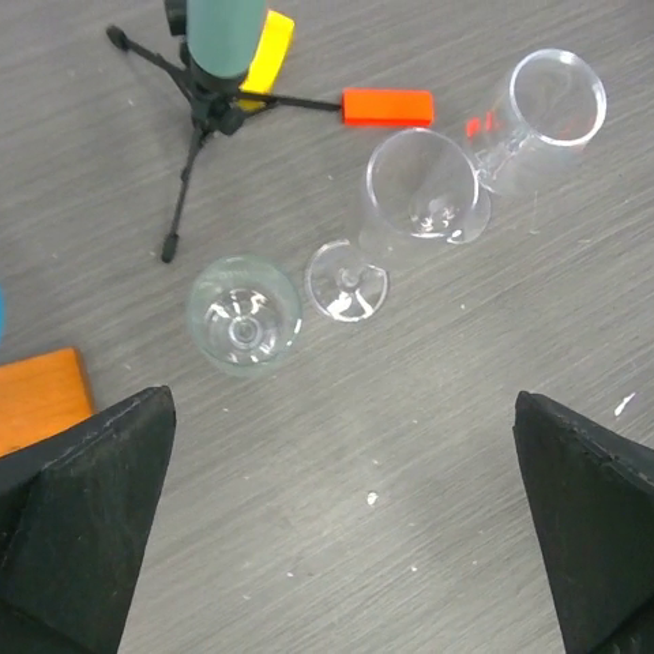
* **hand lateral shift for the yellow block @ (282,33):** 5.2 cm left
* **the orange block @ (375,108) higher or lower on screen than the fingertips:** higher
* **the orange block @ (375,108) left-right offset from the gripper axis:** 2.3 cm right
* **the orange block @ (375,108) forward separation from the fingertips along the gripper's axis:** 37.3 cm
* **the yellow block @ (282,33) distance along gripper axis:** 40.7 cm
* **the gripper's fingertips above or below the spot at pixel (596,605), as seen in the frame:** above
